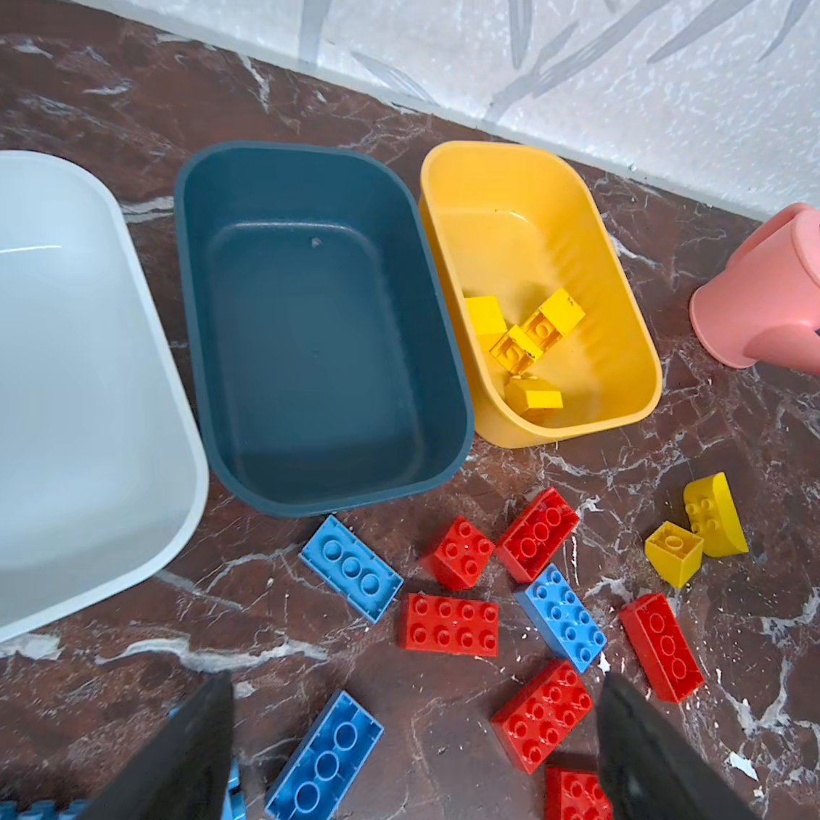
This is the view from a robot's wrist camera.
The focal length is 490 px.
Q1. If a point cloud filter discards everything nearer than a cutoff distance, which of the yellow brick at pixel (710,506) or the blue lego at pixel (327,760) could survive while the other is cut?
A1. the yellow brick

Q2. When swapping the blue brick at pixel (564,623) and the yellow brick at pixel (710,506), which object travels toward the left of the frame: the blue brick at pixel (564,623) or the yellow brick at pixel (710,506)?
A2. the yellow brick

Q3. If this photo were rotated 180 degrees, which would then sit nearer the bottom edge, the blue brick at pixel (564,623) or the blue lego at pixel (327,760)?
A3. the blue brick

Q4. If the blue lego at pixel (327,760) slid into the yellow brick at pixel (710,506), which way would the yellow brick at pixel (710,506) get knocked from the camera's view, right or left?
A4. right

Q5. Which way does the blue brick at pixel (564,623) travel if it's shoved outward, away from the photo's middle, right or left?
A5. right

